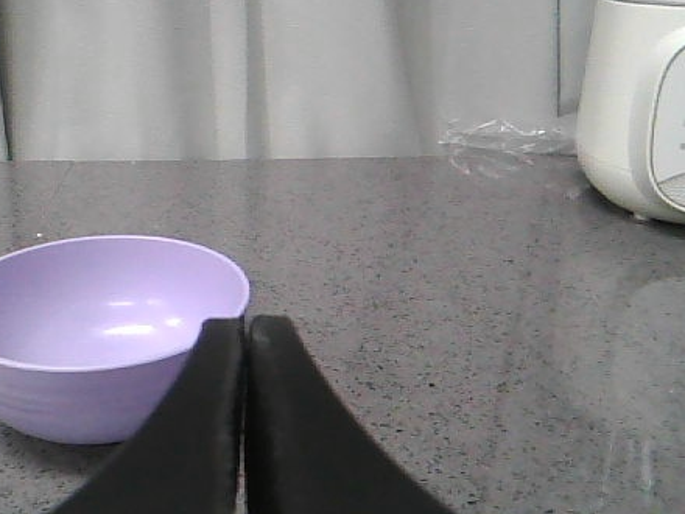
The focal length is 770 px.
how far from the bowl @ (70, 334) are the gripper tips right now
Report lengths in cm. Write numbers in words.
twenty-eight centimetres
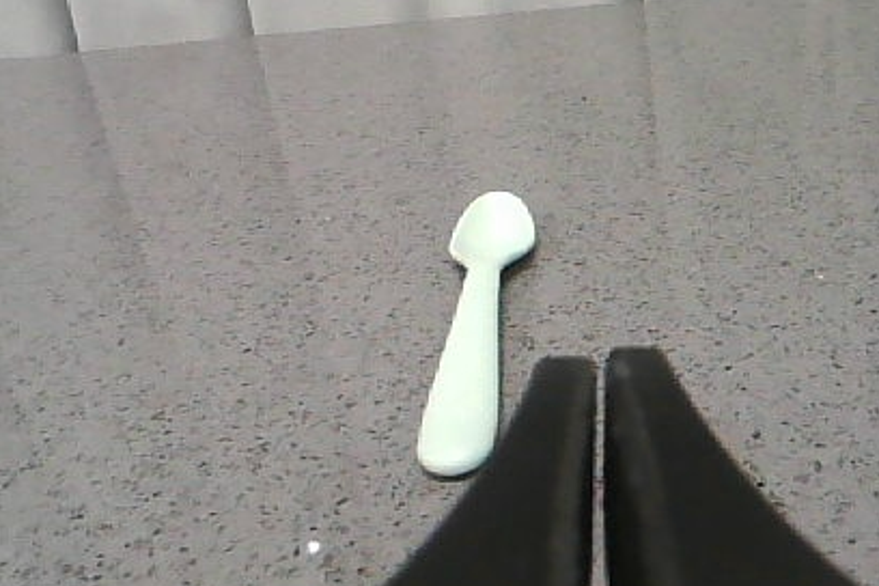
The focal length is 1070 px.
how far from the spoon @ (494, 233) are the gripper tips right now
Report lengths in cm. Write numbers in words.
twenty-nine centimetres
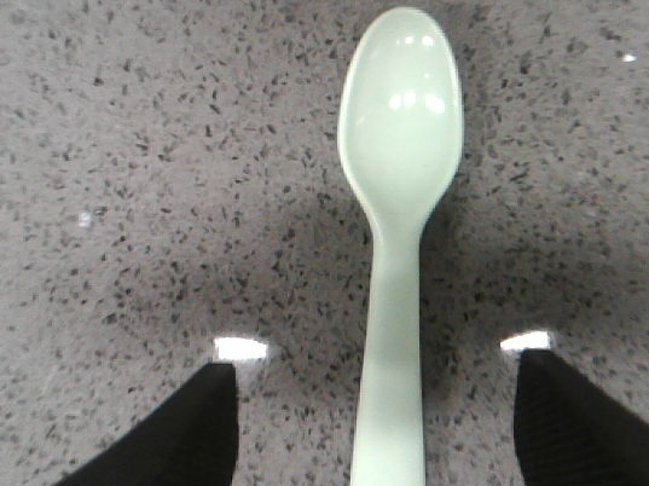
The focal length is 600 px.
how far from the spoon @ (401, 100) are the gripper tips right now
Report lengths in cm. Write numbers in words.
eight centimetres
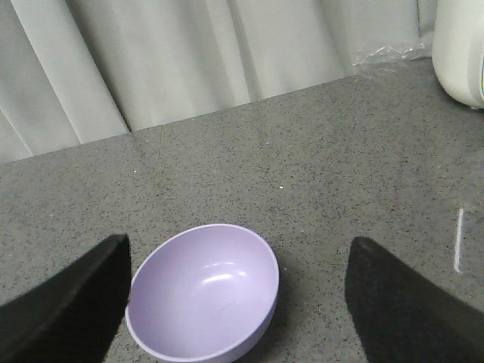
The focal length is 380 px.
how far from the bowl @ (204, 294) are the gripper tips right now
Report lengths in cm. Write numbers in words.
twenty-six centimetres
